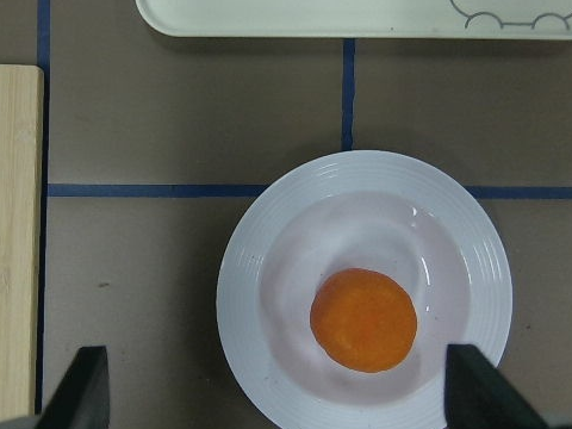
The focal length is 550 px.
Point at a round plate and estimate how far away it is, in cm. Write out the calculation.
Location: (383, 212)
Edges: (217, 298), (511, 298)
Apparent size = 511 − 217 = 294 px
Actual size ≈ 23.1 cm
Depth = focal length × actual size / apparent size = 550 × 23.1 / 294 = 43.2 cm
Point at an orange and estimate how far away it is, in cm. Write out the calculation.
Location: (361, 311)
Edges: (312, 303), (414, 337)
Apparent size = √((414 − 312)² + (337 − 303)²) = 108 px
Actual size ≈ 7.4 cm
Depth = focal length × actual size / apparent size = 550 × 7.4 / 108 = 37.7 cm
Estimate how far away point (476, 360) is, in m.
0.135
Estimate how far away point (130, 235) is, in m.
0.451
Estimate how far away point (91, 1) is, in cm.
45.9
